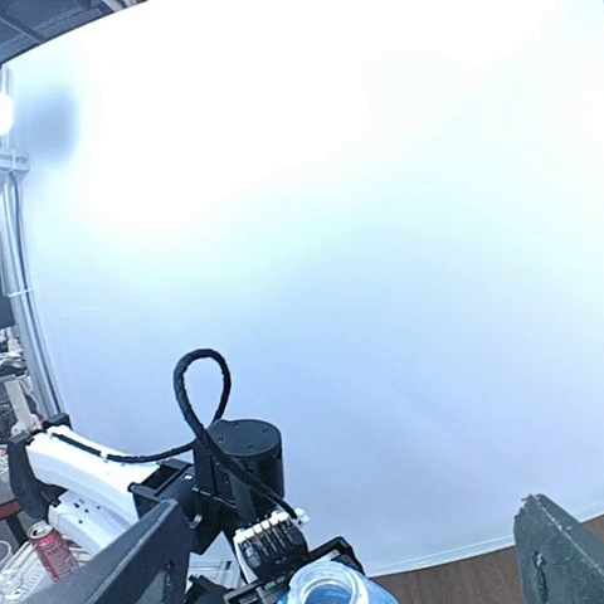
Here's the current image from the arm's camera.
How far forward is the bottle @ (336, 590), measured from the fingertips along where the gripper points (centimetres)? 2.3
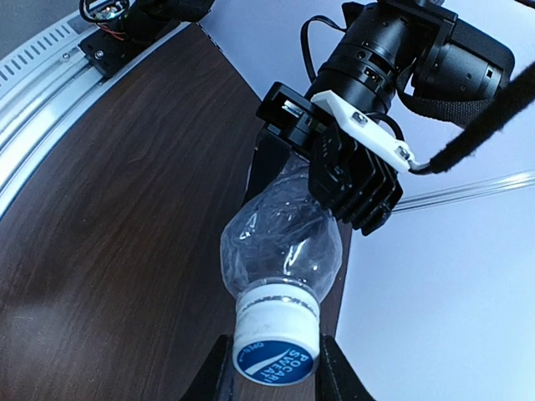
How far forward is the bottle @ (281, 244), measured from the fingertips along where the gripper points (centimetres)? 3.3
